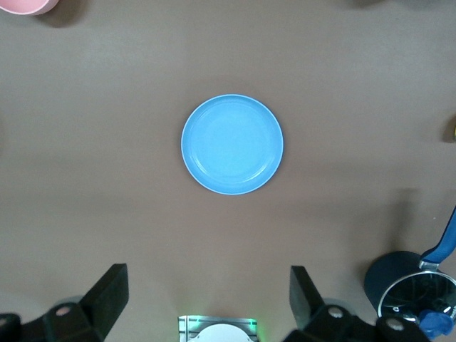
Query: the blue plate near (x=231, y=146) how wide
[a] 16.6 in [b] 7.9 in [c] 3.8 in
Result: [b] 7.9 in
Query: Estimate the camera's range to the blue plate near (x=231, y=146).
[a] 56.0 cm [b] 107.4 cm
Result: [a] 56.0 cm
